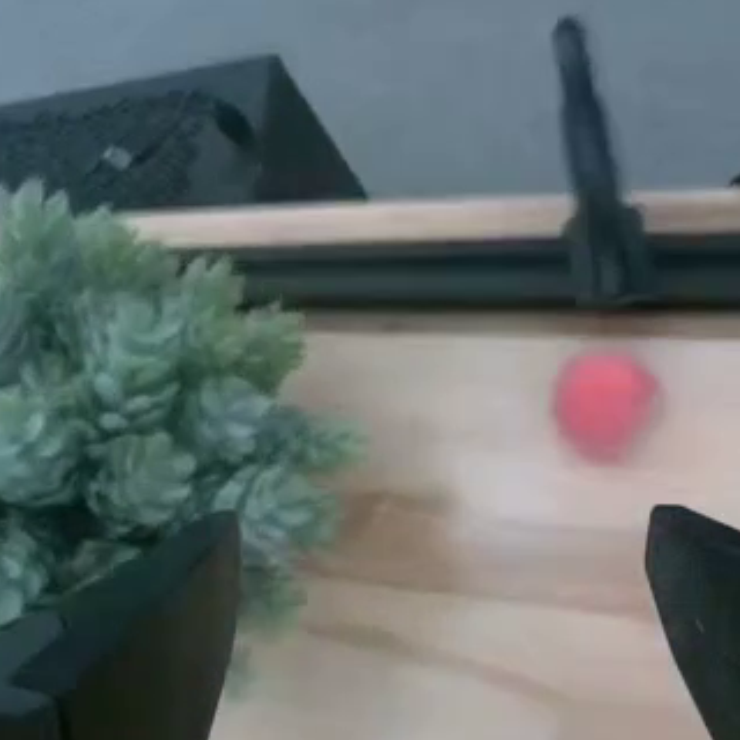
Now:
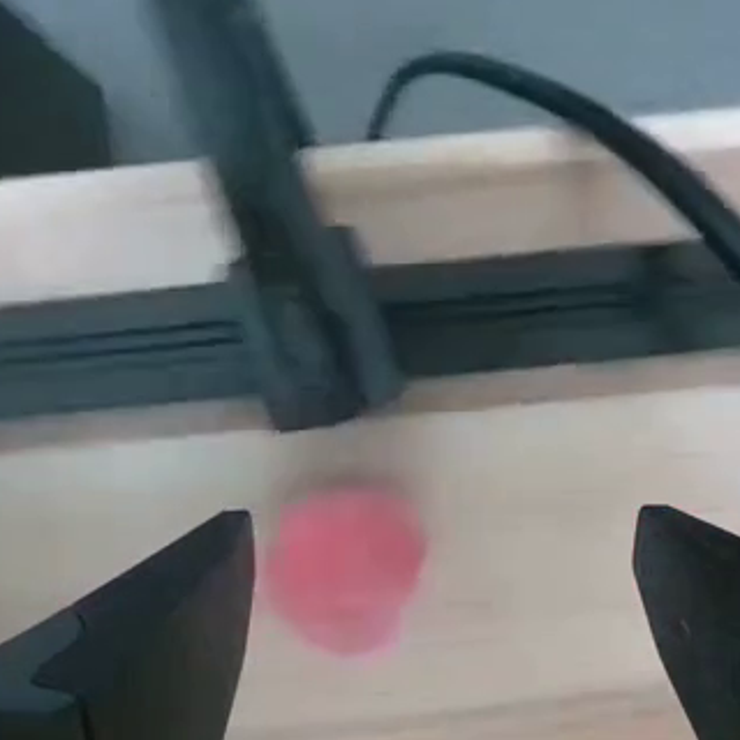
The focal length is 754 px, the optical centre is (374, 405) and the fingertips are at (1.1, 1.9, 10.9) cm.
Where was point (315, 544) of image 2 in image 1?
[588, 387]
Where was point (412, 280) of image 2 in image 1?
[677, 241]
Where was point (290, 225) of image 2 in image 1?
[611, 199]
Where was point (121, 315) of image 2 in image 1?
[506, 246]
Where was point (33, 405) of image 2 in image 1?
[439, 296]
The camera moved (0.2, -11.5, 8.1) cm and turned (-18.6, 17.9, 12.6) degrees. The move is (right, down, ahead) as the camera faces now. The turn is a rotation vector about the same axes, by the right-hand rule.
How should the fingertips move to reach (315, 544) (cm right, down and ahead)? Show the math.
In image 1: (588, 387)
Lens distortion: small
Corrected for the turn = (588, 387) rotated by (18.6, -17.9, -12.6) degrees = (316, 114)
Shift in y = 114 - 544 = -430 px
Pixels from centre = 114 - 405 = -291 px
Depth = (focal length * move down - pixels from centre * move ahead) / shift = (754 * (-11.5) - (-291) * 8.1) / (-430) = (-8671 - (-2357.1)) / (-430) = -6313.9 / (-430) = 14.7 cm
Right of the camera = (x - centre x) * depth / focal length = (315 - 374) * 14.7 / 754 = -1.2 cm
Down from the camera = (y - centre y) * depth / focal length = (544 - 405) * 14.7 / 754 = 2.7 cm
Offset = (right, down, depth) - fingertips = (-1.2, 2.7, 14.7) - (1.1, 1.9, 10.9) = (-2.3, 0.8, 3.8) cm
If I closed now, would that point be between the fingertips? no
